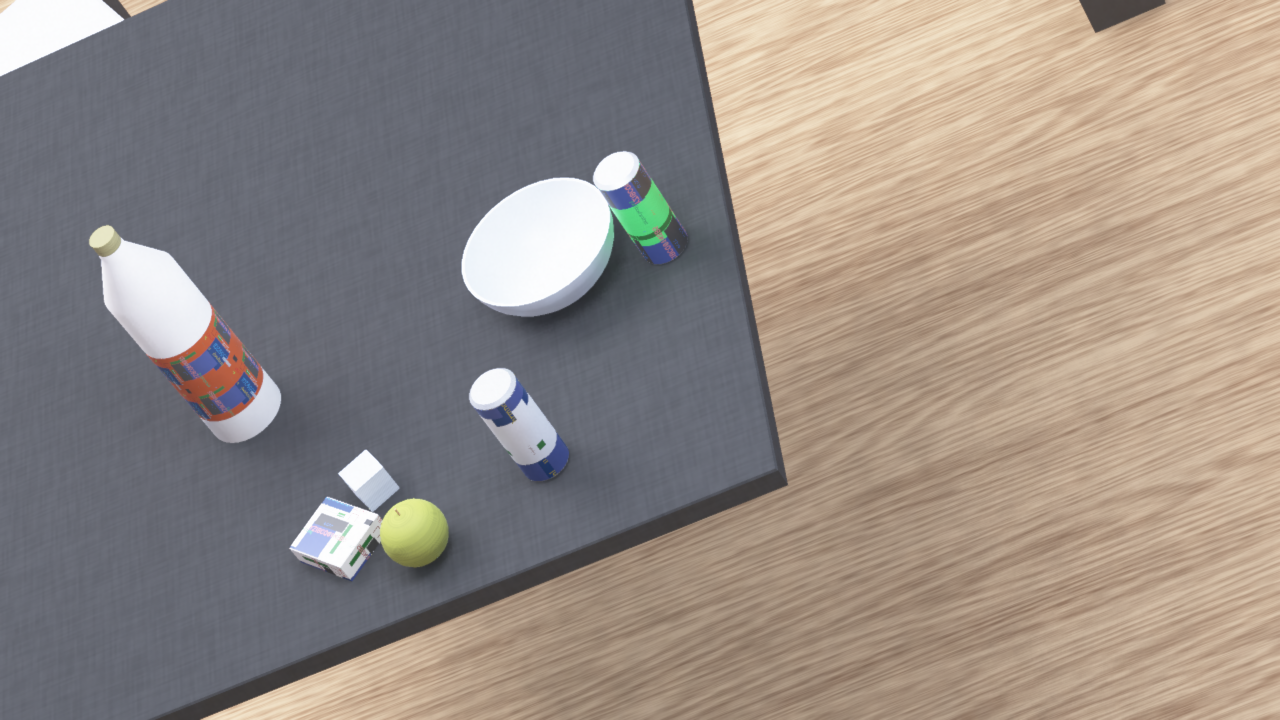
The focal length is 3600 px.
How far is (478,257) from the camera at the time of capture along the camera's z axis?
3.95m

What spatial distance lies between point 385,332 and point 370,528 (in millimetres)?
303

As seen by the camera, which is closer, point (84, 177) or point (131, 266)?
point (131, 266)

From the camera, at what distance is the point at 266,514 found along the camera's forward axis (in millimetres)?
3904

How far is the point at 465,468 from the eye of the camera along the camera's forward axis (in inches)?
150.20

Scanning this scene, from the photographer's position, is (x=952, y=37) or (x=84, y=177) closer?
(x=84, y=177)

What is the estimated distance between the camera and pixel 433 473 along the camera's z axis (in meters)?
3.83

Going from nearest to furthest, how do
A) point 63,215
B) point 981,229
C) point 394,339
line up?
point 394,339
point 63,215
point 981,229

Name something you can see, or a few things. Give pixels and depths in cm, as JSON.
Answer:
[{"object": "bottle", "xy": [185, 338], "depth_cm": 387.7}, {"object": "box", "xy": [338, 539], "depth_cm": 379.0}]

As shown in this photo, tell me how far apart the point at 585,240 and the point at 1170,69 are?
1.25 metres

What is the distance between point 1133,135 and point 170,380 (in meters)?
1.52

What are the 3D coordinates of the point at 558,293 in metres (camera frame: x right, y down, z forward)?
(-0.087, -0.071, 3.834)

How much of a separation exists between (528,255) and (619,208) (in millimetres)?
191

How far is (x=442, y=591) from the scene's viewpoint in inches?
146.33

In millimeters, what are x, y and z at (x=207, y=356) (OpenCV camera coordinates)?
(-469, -4, 3904)

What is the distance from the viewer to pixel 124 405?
4.12 m

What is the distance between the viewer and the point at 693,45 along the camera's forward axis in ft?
13.40

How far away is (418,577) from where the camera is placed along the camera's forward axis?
3744mm
